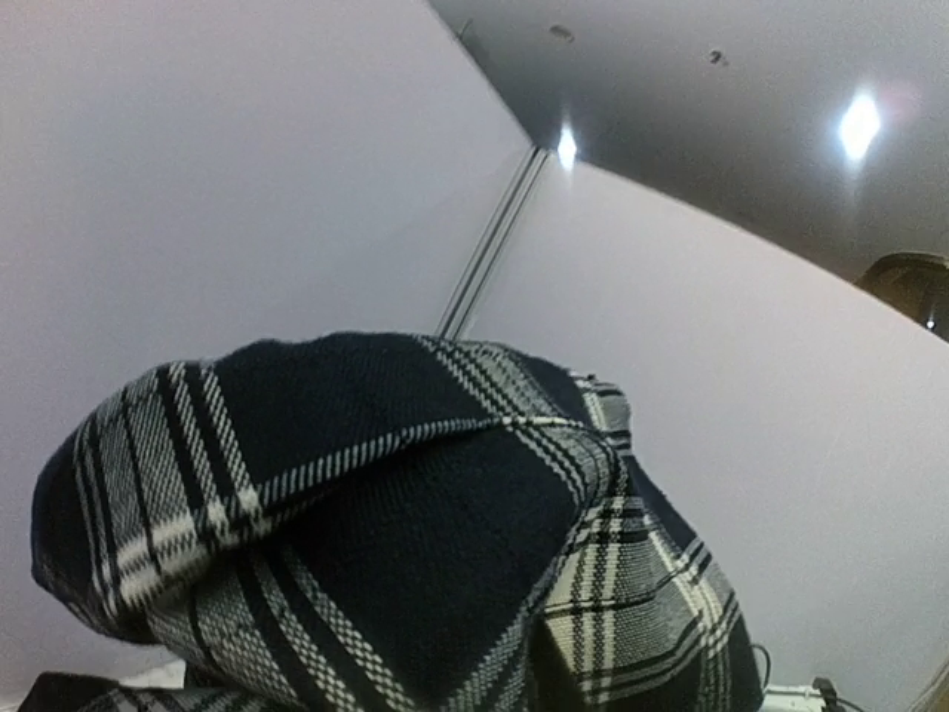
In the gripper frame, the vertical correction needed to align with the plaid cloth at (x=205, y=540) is 0.034 m up.
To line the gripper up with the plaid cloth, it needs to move 0.045 m left.
